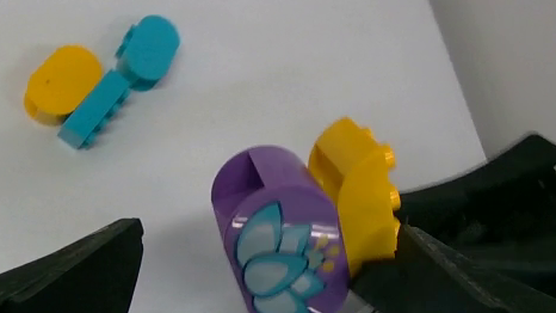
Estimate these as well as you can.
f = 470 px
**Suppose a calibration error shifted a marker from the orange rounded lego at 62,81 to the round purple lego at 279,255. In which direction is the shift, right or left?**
right

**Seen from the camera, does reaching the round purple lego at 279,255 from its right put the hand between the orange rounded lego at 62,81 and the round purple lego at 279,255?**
no

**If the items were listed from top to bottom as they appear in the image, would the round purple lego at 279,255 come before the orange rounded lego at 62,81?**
no

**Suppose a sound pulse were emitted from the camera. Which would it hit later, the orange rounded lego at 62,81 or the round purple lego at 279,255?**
the orange rounded lego

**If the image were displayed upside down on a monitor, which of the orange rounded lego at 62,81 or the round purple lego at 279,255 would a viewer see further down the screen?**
the orange rounded lego

